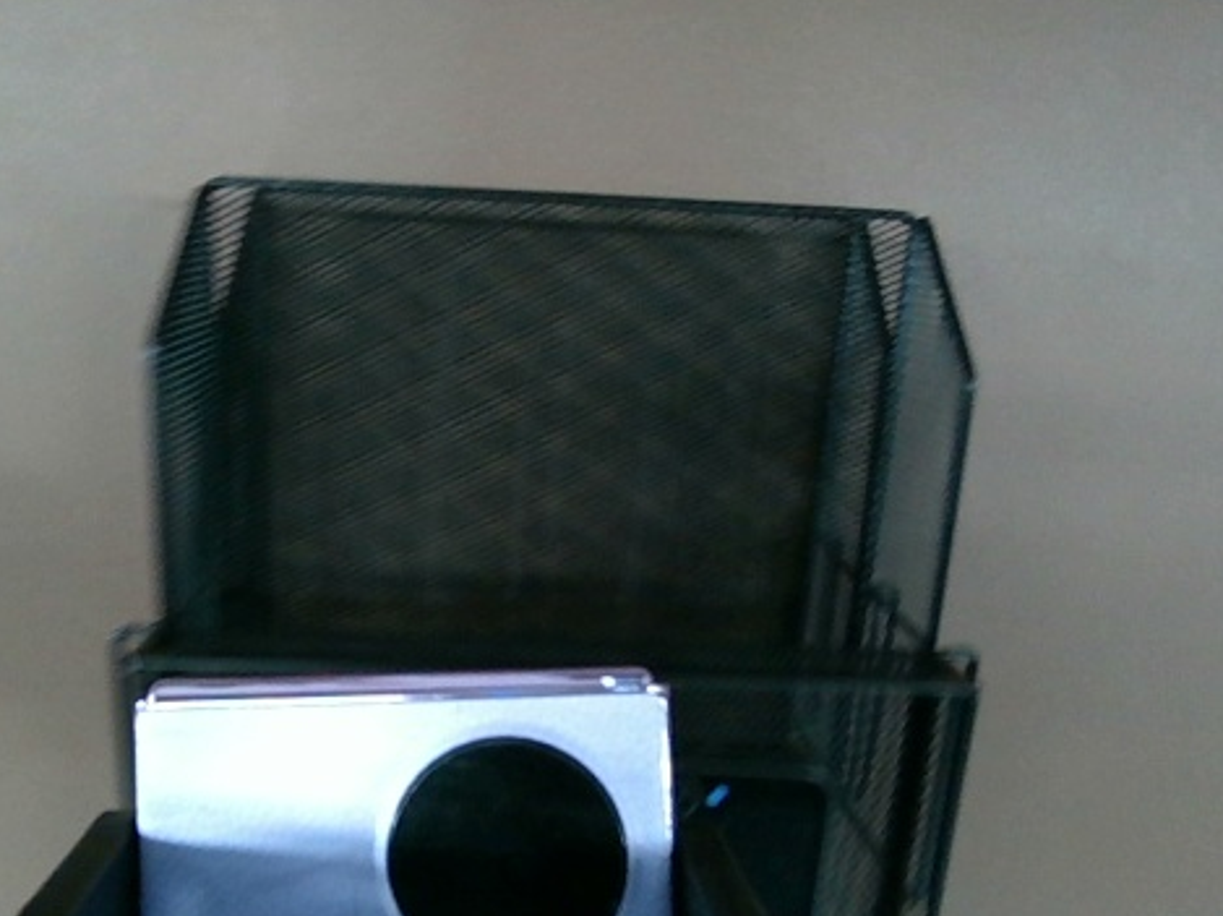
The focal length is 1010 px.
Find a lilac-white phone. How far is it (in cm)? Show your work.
Position in the image: (405, 888)
Edge pixels: (145, 898), (669, 887)
Apparent size = √((669 - 145)² + (898 - 887)²) = 524 px
Real size ≈ 7.2 cm
Depth = focal length · real size / apparent size = 1010 · 7.2 / 524 = 13.9 cm
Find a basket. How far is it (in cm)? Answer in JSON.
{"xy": [533, 405], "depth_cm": 42.0}
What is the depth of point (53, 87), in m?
0.390
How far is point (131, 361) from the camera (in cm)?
41.5
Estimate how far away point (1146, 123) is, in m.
0.395
